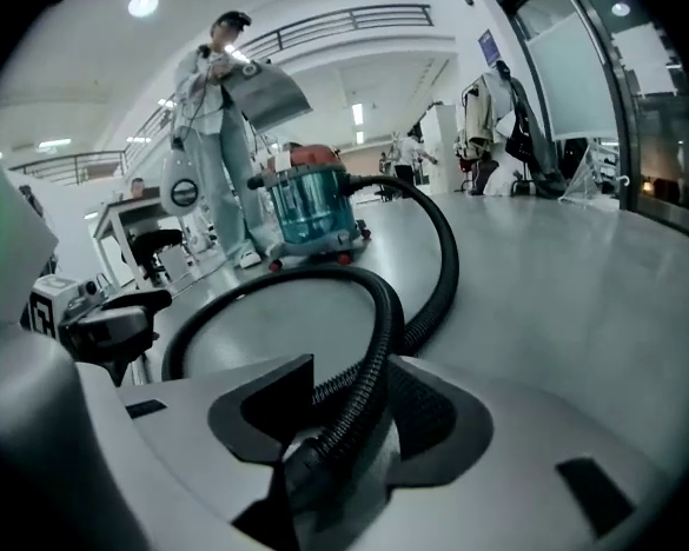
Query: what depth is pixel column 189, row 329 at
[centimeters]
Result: 38.4
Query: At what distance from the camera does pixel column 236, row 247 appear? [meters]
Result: 0.911
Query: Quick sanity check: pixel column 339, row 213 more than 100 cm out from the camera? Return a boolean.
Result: false
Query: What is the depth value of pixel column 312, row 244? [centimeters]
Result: 59.3
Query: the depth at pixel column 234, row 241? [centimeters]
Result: 90.8
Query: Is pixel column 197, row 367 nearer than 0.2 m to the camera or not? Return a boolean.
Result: false
